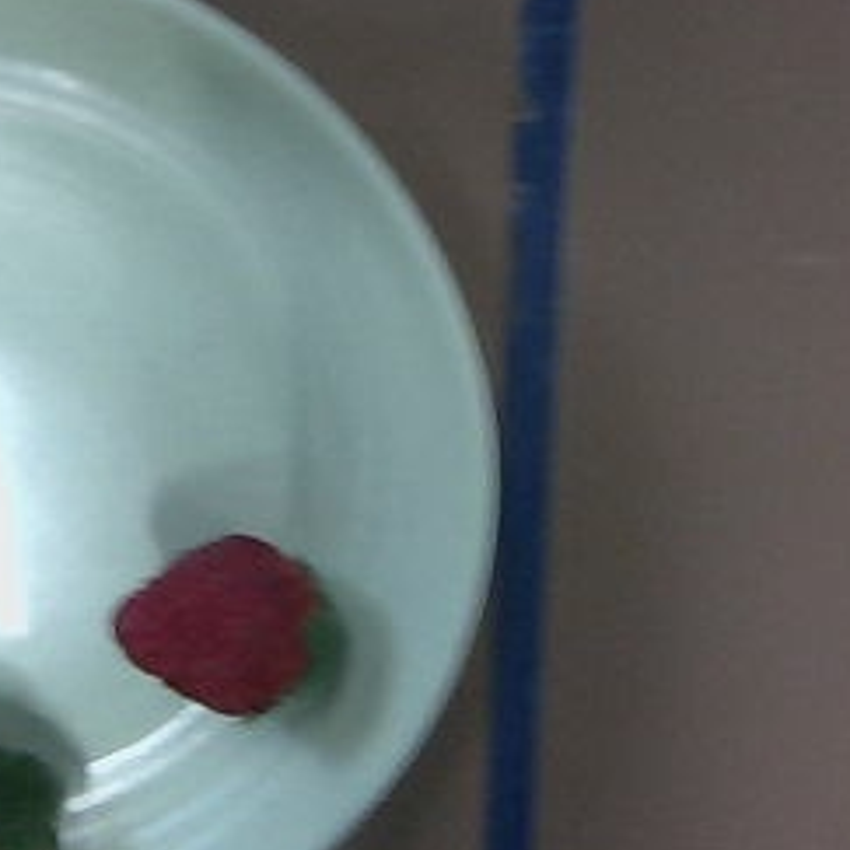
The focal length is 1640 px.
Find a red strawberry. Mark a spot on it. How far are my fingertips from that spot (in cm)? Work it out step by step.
Where the fingertips would meet: at (426, 654), depth ≈ 15.9 cm
Red strawberry: at (222, 627), depth ≈ 27.8 cm
Forward = object depth - fingertip depth = 27.8 - 15.9 = 11.9 cm
Right of the fingertips ≈ -2.6 cm
Down from the fingertips ≈ 2.4 cm
Distance = √(forward² + right² + down²) = √(11.9² + (-2.6)² + 2.4²) = 12.4 cm
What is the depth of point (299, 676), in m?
0.287
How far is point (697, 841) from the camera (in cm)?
31.4
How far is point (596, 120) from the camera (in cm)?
27.3
